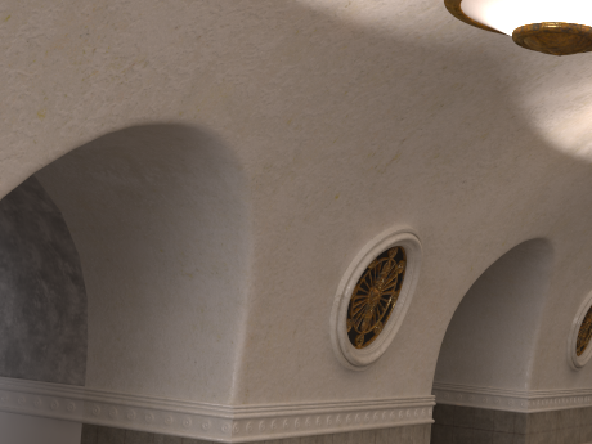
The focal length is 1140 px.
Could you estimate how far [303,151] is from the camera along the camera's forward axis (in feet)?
23.8

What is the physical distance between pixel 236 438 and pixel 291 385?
77 cm

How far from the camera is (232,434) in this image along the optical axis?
765 centimetres

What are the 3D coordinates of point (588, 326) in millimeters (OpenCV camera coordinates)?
(3706, 1315, 14192)

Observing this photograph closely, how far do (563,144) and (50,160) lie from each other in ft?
17.6

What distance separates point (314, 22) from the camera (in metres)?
6.27

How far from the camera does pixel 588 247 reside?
41.6 ft

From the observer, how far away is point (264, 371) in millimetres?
7952

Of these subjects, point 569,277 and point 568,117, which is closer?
point 568,117

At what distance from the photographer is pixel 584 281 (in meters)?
13.3

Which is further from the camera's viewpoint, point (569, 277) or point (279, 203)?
point (569, 277)

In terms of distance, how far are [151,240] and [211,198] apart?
0.75 metres

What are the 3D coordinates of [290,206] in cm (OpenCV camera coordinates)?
(-3, -10, 754)

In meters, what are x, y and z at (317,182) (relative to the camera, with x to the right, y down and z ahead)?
(0.14, -0.26, 7.62)

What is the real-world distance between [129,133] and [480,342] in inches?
288

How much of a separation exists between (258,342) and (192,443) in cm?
82

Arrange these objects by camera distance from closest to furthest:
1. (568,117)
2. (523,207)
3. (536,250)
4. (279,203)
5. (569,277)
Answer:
(279,203)
(568,117)
(523,207)
(536,250)
(569,277)

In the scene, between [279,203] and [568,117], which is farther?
[568,117]

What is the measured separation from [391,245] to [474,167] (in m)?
0.97

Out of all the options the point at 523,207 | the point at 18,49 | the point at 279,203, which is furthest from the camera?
the point at 523,207

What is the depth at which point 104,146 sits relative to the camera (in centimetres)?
714

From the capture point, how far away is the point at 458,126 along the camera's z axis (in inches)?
329

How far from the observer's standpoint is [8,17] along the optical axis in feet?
16.4
